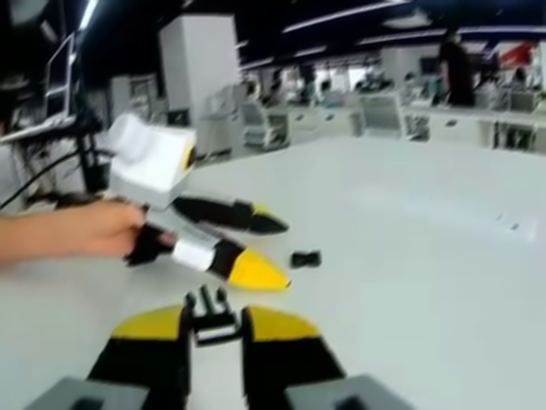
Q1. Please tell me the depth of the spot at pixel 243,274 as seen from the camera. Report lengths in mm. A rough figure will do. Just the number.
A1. 240

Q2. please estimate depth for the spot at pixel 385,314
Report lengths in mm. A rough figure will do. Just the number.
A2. 216

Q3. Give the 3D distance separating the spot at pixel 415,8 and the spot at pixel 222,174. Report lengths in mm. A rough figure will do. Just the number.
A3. 5723

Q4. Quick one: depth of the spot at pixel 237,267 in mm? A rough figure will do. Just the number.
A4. 239

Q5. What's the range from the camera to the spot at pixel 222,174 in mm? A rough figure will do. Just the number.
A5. 700

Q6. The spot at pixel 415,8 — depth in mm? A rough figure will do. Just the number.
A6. 4309

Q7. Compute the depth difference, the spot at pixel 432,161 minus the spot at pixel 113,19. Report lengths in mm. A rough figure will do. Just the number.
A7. -3313

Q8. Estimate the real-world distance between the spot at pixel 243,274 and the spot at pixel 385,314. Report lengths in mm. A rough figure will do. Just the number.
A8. 118

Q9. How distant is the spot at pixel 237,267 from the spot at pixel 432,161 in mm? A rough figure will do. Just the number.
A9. 601

